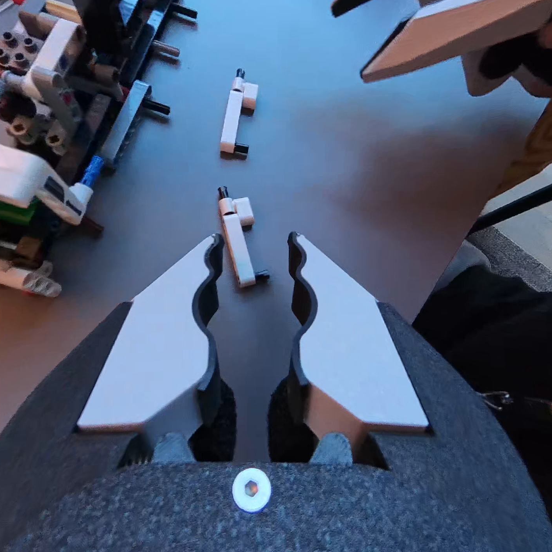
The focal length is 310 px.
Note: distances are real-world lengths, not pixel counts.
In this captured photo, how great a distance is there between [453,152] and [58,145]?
226mm

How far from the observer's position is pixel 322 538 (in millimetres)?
46

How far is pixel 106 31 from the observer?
5.09 inches

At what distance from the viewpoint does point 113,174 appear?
0.163 metres

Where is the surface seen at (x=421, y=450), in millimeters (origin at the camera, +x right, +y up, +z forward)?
(27, -33, 61)

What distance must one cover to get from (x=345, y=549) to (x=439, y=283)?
1.098 ft

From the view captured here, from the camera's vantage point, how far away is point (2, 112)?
0.129m

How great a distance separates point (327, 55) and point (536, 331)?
24.1cm

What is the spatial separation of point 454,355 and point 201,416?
26.0 centimetres

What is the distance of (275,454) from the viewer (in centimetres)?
14.9

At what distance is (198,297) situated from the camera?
0.096 meters

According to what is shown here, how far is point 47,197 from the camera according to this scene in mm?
107

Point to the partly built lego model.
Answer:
(24,100)

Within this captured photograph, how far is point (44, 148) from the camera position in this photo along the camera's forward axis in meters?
0.151

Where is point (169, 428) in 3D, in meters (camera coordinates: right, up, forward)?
(-0.022, -0.032, 0.064)

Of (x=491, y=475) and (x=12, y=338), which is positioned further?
(x=12, y=338)
